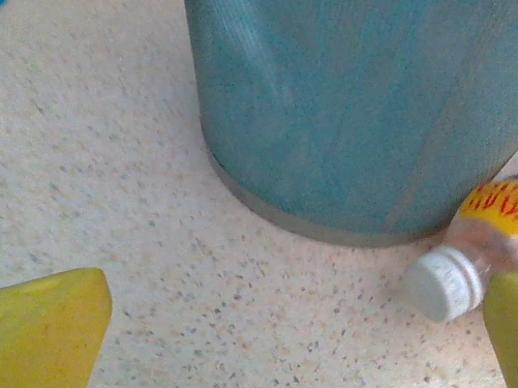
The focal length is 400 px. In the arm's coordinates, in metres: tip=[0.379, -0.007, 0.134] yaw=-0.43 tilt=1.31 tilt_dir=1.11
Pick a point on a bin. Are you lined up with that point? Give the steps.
Bin: pixel (372, 53)
Spot straight below the gripper: below the image
Error right in the image ≈ 0.027 m
Error up in the image ≈ 0.086 m
Image right, in the arm's axes = (cos(yaw), sin(yaw)) = (cos(-0.43), sin(-0.43)) = (0.909, -0.417)
Image up, in the arm's axes = (-sin(yaw), cos(yaw)) = (0.417, 0.909)
Move = error right × image right + error up × image up = 0.027 × (0.909, -0.417) + 0.086 × (0.417, 0.909) = (0.060, 0.067) m
Target = tip + move = (0.379, -0.007) + (0.060, 0.067) = (0.439, 0.060) m
Length of the move = √(0.060² + 0.067²) = 0.090 m
Lined up (within 0.02 m)? 0.090 ≥ 0.02, so no
